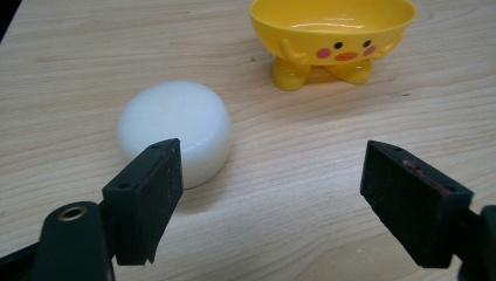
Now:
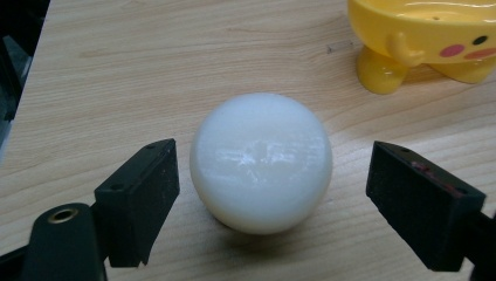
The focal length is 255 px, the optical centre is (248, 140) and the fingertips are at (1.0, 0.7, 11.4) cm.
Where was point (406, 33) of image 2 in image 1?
[288, 39]
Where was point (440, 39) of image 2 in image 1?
[312, 44]
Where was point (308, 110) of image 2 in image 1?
[215, 94]
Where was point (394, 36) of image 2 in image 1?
[282, 42]
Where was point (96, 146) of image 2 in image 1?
[43, 130]
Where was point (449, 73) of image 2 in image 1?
[341, 76]
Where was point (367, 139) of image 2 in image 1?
[274, 123]
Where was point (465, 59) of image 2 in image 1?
[336, 60]
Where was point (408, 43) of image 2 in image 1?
[293, 47]
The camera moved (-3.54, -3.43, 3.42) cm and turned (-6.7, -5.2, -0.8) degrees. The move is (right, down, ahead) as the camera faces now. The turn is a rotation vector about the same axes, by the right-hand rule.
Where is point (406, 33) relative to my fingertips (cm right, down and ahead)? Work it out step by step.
Match in image 1: (288, 39)
Lens distortion: small
Corrected for the turn = (288, 39) rotated by (6.7, 5.2, 0.8) degrees = (317, 1)
Disparity in x = 317 - 406 = -89 px
Pixels from centre = 317 - 248 = 69 px
Depth = (focal length × move right - pixels from centre × move ahead) / disparity = (255 × (-3.54) - 69 × 3.42) / (-89) = (-902.7 - 235.98) / (-89) = -1138.68 / (-89) = 12.8 cm
Right of the camera = (x - centre x) × depth / focal length = (406 - 248) × 12.8 / 255 = 7.9 cm
Down from the camera = (y - centre y) × depth / focal length = (33 - 140) × 12.8 / 255 = -5.4 cm
From the fingertips = (right, down, depth) - fingertips = (7.9, -5.4, 12.8) - (1.0, 0.7, 11.4) = (6.9, -6.1, 1.4) cm
Between the fingers? no
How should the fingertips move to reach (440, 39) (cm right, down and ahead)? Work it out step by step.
Match in image 1: (312, 44)
Lens distortion: small
Corrected for the turn = (312, 44) rotated by (6.7, 5.2, 0.8) degrees = (343, 6)
Disparity in x = 343 - 440 = -97 px
Pixels from centre = 343 - 248 = 95 px
Depth = (focal length × move right - pixels from centre × move ahead) / disparity = (255 × (-3.54) - 95 × 3.42) / (-97) = (-902.7 - 324.9) / (-97) = -1227.6 / (-97) = 12.7 cm
Right of the camera ≈ 9.7 cm
Down from the camera ≈ -5.1 cm
From the fingertips = (right, down, depth) - fingertips = (9.7, -5.1, 12.7) - (1.0, 0.7, 11.4) = (8.7, -5.8, 1.3) cm
Between the fingers? no
